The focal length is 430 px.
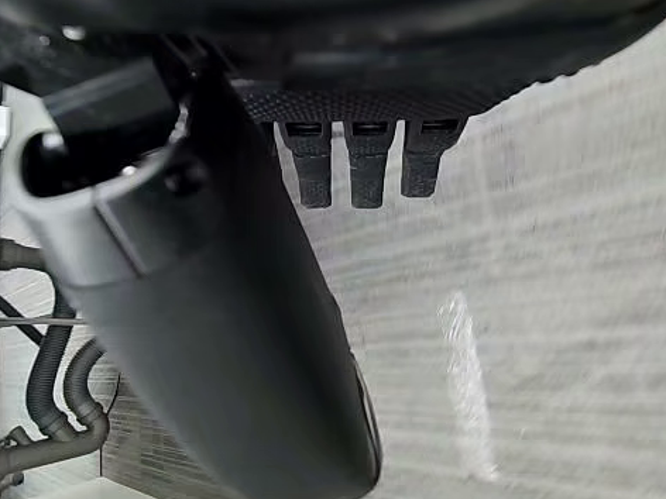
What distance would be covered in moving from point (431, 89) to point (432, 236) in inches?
25.08

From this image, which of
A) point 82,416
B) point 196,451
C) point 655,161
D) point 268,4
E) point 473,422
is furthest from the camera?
point 82,416

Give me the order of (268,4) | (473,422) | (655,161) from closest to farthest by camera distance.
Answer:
(268,4), (655,161), (473,422)

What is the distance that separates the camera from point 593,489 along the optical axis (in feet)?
1.733

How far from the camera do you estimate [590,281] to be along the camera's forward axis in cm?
53.8

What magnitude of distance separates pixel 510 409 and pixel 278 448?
0.631 metres

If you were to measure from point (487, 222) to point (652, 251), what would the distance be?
205 millimetres

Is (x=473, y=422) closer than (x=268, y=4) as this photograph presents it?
No

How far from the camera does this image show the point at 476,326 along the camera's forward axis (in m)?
0.638

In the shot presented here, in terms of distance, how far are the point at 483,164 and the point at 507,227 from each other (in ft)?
0.342

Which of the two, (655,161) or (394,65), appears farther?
(655,161)

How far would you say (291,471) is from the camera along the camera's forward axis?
6.6 cm

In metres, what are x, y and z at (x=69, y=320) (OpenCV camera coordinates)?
(-0.468, 0.127, 0.765)

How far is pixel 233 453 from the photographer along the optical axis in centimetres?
6.2

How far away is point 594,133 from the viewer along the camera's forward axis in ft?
1.768

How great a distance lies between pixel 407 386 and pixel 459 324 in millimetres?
148

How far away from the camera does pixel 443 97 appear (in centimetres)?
7.9

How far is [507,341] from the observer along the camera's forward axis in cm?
60.6

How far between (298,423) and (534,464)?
0.645 metres

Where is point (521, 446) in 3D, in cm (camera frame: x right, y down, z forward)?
(26.3, 27.5, 58.9)

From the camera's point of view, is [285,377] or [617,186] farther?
[617,186]

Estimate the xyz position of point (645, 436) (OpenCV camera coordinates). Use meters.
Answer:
(0.371, 0.222, 0.496)

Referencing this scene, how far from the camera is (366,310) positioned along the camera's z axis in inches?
30.71
